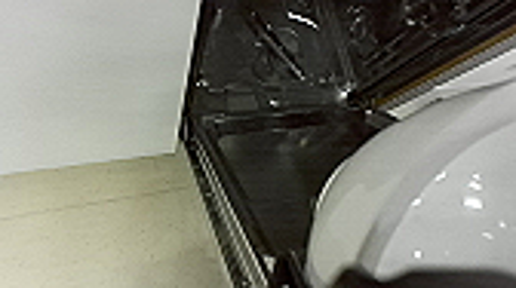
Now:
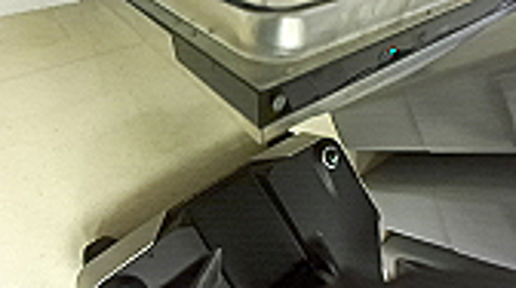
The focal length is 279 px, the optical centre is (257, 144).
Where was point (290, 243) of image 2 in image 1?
out of view
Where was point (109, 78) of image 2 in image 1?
[176, 212]
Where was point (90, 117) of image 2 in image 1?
[150, 246]
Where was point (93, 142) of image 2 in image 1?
[146, 271]
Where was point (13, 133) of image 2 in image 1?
[87, 251]
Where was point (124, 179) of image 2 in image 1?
out of view
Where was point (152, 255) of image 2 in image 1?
out of view
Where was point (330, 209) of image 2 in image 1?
out of view
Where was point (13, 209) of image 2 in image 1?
out of view
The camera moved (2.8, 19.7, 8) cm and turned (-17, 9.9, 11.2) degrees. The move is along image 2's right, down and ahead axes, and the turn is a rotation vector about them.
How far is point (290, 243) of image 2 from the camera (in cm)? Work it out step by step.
Same point in image 1: out of view, so can't triangulate
Depth by eye ≈ 65.1 cm
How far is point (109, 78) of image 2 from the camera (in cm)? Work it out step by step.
Same point in image 1: (176, 212)
Lens distortion: small
With the camera's turn undone = (176, 212) rotated by (17, -9.9, -11.2) degrees = (132, 149)
Shift in y = 149 − 78 = 71 px
Pixels from centre = 149 − 144 = 5 px
Depth = (focal length × move down − pixels from centre × move ahead) ÷ shift = (279 × 19.7 − 5 × 8) ÷ 71 = (5496.3 − 40) ÷ 71 = 5456.3 ÷ 71 = 76.8 cm
